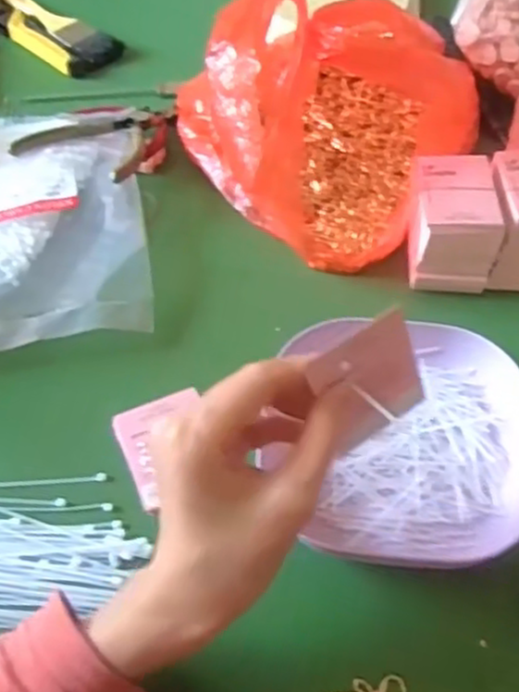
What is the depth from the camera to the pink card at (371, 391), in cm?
30.9
